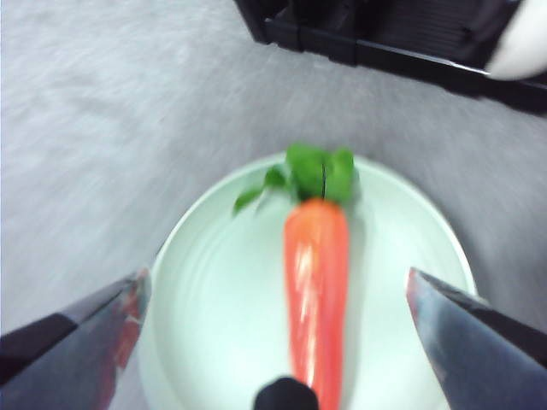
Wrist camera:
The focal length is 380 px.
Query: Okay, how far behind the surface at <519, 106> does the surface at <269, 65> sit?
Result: 8.1 centimetres
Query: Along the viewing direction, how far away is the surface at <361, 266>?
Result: 23.9 centimetres
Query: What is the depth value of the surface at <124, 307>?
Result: 11.1 centimetres
